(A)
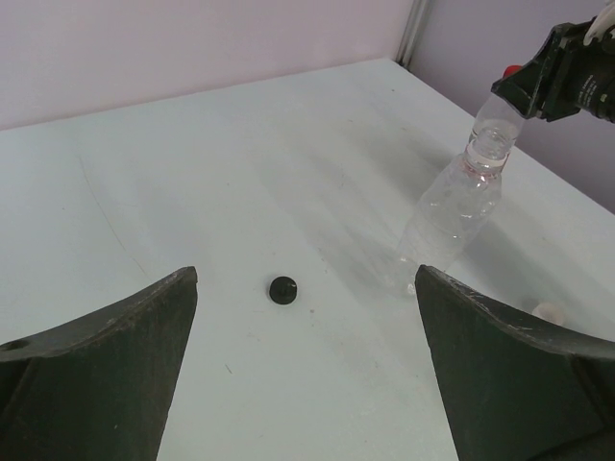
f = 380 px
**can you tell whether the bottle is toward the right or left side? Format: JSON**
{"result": "right"}

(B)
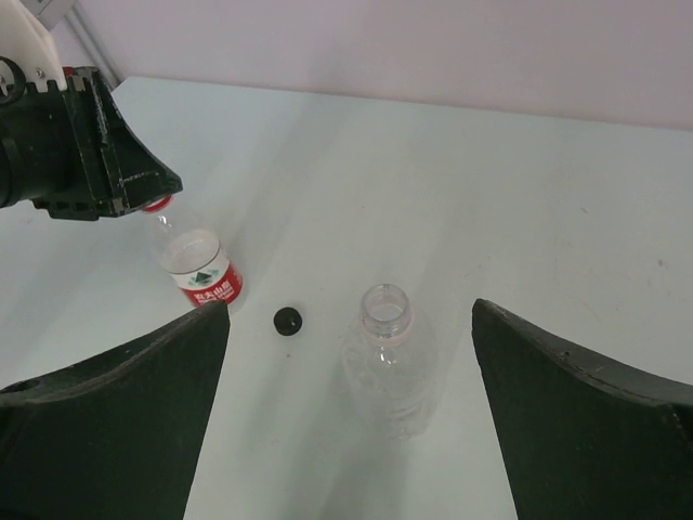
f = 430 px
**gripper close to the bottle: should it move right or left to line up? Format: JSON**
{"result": "left"}

